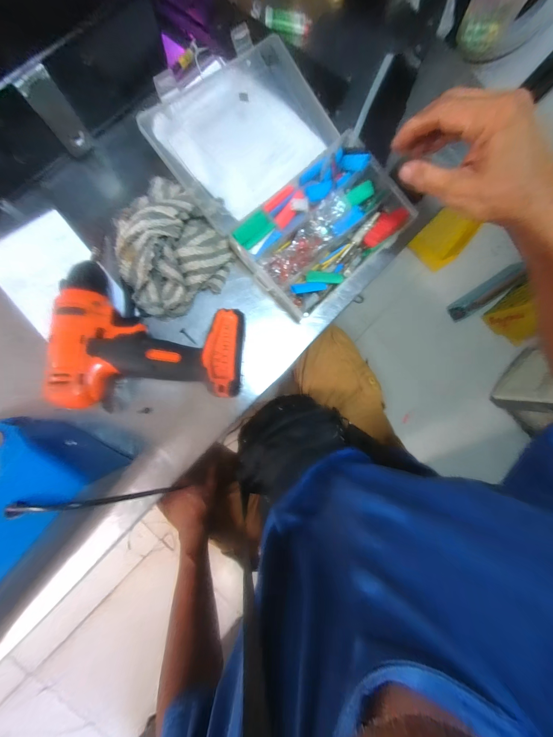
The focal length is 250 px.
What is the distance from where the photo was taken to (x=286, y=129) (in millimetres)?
306

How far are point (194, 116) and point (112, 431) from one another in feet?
1.233

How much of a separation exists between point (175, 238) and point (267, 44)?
0.800 feet

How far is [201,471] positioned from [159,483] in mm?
206

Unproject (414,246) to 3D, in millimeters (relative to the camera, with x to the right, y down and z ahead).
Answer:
(611, -539, 1110)

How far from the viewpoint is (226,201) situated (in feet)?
0.996

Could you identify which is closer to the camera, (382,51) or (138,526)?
(382,51)

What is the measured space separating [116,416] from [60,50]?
34.3cm

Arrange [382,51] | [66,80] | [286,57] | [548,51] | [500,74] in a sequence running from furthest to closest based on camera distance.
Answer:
[500,74]
[548,51]
[382,51]
[286,57]
[66,80]

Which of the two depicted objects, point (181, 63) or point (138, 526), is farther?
point (138, 526)

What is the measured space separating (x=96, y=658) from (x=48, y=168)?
4.945 feet

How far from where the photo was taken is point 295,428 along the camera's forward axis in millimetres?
405

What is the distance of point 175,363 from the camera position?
0.799 feet

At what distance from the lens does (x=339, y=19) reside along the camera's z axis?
1.136 feet

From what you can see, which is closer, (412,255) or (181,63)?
(181,63)

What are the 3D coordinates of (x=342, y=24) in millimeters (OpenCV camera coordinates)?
(91, -473, 345)

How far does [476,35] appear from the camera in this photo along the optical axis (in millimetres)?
587

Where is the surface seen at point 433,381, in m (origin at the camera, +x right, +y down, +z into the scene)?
(0.737, 0.059, 1.177)

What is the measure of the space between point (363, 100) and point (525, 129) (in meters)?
0.234

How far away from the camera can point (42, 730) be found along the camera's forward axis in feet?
2.941

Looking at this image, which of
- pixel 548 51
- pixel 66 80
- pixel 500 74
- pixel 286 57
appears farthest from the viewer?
pixel 500 74

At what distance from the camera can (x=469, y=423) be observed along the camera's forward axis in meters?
1.125

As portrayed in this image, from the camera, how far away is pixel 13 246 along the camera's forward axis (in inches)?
10.51
